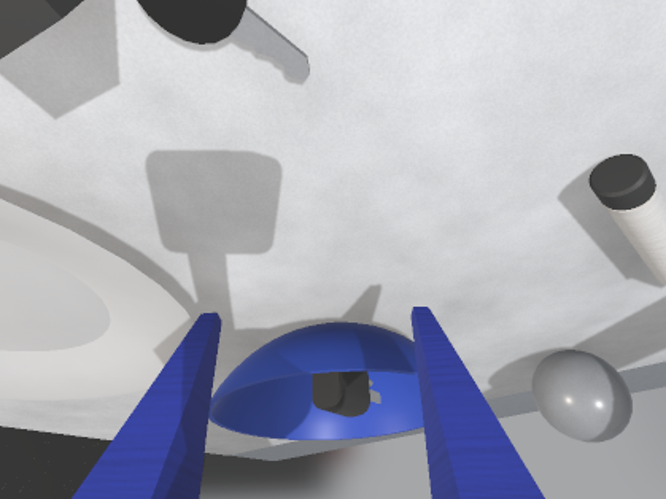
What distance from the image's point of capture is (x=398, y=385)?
0.254m

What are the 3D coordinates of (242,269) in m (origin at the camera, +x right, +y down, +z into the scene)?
(-0.040, 0.009, 0.165)

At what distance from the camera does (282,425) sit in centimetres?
25.9

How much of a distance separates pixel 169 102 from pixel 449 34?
0.250ft

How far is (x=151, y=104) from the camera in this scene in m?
0.100

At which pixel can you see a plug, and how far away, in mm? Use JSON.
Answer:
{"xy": [344, 393], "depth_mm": 203}

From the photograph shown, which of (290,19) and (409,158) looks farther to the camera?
(409,158)

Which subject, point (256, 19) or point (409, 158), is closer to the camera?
point (256, 19)

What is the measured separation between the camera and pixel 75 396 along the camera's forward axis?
0.794 ft

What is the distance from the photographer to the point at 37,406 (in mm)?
314

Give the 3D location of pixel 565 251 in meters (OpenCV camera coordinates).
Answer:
(0.106, 0.001, 0.161)

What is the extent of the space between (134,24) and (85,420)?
0.390 meters

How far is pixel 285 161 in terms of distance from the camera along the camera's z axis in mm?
117

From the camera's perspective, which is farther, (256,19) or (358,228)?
(358,228)

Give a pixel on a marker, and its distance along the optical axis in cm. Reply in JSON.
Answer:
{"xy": [644, 218], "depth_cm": 11.9}

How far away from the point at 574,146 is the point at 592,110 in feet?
0.044

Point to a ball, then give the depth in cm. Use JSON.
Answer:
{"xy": [582, 396], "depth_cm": 22.0}

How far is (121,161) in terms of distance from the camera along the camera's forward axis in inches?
4.54

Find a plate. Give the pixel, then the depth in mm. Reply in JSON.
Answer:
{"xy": [42, 307], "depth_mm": 178}

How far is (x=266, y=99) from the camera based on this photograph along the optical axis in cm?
9.9

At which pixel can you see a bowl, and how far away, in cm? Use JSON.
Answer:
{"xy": [293, 394], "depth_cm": 26.1}

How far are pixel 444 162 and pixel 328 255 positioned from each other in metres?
0.064
